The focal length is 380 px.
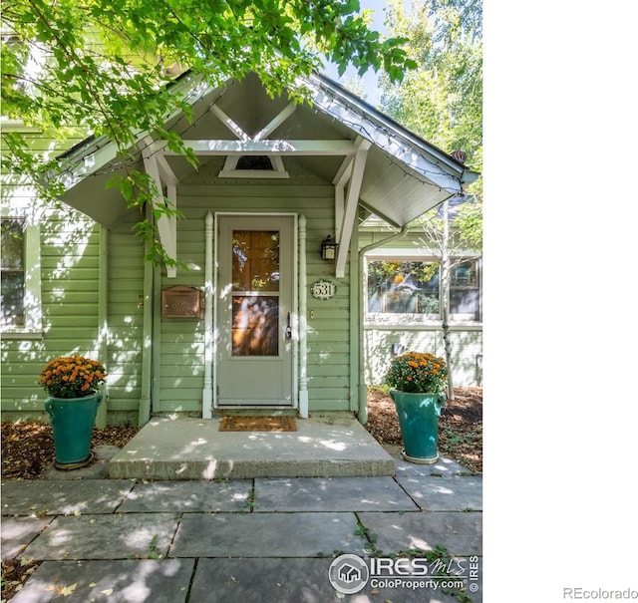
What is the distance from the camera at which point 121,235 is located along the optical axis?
449 centimetres

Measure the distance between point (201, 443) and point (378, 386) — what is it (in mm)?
4011

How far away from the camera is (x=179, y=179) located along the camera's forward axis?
14.4 ft

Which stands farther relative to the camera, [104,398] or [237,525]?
[104,398]

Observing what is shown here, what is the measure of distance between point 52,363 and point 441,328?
5.78 metres

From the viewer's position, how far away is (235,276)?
14.7 feet

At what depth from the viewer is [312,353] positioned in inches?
177

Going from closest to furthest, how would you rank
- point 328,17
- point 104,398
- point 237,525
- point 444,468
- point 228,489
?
1. point 328,17
2. point 237,525
3. point 228,489
4. point 444,468
5. point 104,398

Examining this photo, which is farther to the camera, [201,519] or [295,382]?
[295,382]

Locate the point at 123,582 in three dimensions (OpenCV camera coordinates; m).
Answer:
(-0.97, 1.39, 1.89)

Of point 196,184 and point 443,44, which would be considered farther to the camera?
point 443,44

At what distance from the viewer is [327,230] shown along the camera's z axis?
454cm

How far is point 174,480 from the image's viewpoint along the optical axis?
3.06 m

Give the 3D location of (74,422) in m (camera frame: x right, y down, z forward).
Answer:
(-2.13, 1.05, 3.34)

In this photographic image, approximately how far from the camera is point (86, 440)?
11.2 feet

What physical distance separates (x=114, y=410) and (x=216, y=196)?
9.01 feet

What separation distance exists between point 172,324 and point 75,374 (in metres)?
1.19

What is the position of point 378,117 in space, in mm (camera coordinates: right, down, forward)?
(497, -1545, 3209)

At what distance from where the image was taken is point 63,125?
4516mm

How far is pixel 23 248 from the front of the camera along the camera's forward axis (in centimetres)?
462

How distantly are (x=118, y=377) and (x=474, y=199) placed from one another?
5.93 m

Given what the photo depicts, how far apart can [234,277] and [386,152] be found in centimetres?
222

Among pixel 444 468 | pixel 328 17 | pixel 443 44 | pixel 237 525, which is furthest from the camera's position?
pixel 443 44
